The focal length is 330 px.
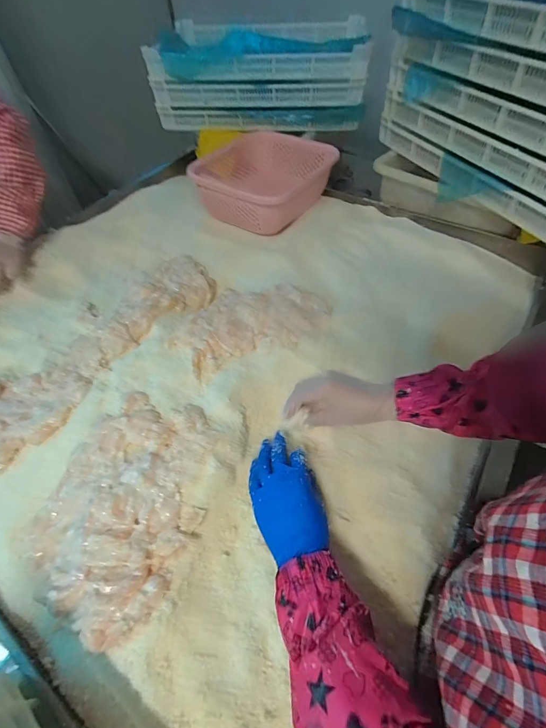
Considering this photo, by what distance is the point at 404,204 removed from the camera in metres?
0.84

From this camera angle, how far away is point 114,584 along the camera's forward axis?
1.123 ft

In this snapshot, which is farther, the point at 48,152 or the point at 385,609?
the point at 48,152

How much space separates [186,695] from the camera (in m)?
0.32

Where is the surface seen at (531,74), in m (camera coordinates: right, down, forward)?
(0.418, -0.468, 0.537)

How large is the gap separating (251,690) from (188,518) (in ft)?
0.55

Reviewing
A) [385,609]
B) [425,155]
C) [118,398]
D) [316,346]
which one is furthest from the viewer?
[425,155]

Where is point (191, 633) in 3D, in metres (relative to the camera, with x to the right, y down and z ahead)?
(-0.083, 0.275, 0.342)

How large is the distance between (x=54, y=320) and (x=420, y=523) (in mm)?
636

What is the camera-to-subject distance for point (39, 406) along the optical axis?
0.46 metres

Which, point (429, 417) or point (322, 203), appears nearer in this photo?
point (429, 417)

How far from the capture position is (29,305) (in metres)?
0.62

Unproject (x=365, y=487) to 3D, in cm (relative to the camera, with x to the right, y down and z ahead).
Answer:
(11.3, 15.1, 41.1)

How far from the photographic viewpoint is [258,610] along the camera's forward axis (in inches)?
14.18

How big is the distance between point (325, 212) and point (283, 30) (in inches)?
31.95

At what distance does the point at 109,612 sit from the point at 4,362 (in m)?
0.41

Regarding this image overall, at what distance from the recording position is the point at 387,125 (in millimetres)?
848

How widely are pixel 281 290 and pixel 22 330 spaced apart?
17.59 inches

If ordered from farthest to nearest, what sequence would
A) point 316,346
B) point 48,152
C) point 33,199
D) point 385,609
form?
point 48,152
point 33,199
point 316,346
point 385,609

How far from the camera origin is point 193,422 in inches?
16.88

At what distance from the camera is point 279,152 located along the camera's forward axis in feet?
2.91

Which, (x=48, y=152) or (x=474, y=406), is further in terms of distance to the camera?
(x=48, y=152)

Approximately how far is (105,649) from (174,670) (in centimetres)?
7.0
